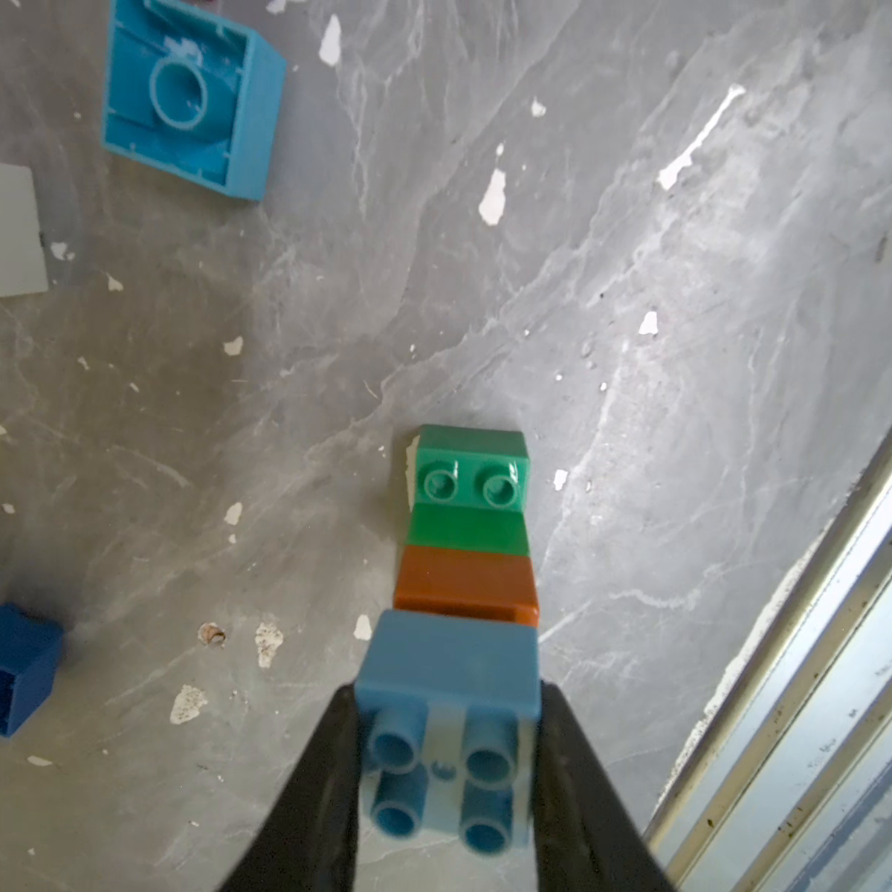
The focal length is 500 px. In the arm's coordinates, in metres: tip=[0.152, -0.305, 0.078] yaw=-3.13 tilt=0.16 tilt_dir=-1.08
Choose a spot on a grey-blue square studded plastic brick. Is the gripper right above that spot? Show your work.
Grey-blue square studded plastic brick: pixel (452, 666)
Where the gripper would land: (436, 714)
Error right in the image ~ 0.004 m
Error up in the image ~ 0.014 m
Image right, in the arm's axes = (cos(yaw), sin(yaw)) = (cos(-3.13), sin(-3.13)) = (-1.000, -0.012)
Image up, in the arm's axes = (-sin(yaw), cos(yaw)) = (0.012, -1.000)
Move = error right * image right + error up * image up = 0.004 * (-1.000, -0.012) + 0.014 * (0.012, -1.000) = (-0.004, -0.014) m
New position = tip + move = (0.152, -0.305) + (-0.004, -0.014) = (0.148, -0.319) m
Length of the move = sqrt((-0.004)**2 + (-0.014)**2) = 0.015 m
Lined up (within 0.02 m)? 0.015 < 0.02, so yes
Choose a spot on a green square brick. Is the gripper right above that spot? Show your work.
Green square brick: pixel (467, 535)
Where the gripper would land: (436, 714)
Error right in the image ~ 0.005 m
Error up in the image ~ 0.016 m
Image right, in the arm's axes = (cos(yaw), sin(yaw)) = (cos(-3.13), sin(-3.13)) = (-1.000, -0.012)
Image up, in the arm's axes = (-sin(yaw), cos(yaw)) = (0.012, -1.000)
Move = error right * image right + error up * image up = 0.005 * (-1.000, -0.012) + 0.016 * (0.012, -1.000) = (-0.005, -0.016) m
New position = tip + move = (0.152, -0.305) + (-0.005, -0.016) = (0.147, -0.321) m
Length of the move = sqrt((-0.005)**2 + (-0.016)**2) = 0.017 m
Lined up (within 0.02 m)? 0.017 < 0.02, so yes
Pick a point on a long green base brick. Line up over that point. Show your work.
Long green base brick: pixel (467, 472)
Where the gripper would land: (436, 714)
Error right in the image ~ 0.005 m
Error up in the image ~ 0.025 m
Image right, in the arm's axes = (cos(yaw), sin(yaw)) = (cos(-3.13), sin(-3.13)) = (-1.000, -0.012)
Image up, in the arm's axes = (-sin(yaw), cos(yaw)) = (0.012, -1.000)
Move = error right * image right + error up * image up = 0.005 * (-1.000, -0.012) + 0.025 * (0.012, -1.000) = (-0.005, -0.025) m
New position = tip + move = (0.152, -0.305) + (-0.005, -0.025) = (0.147, -0.330) m
Length of the move = sqrt((-0.005)**2 + (-0.025)**2) = 0.025 m
Lined up before the move (within 0.02 m)? 0.025 >= 0.02, so no
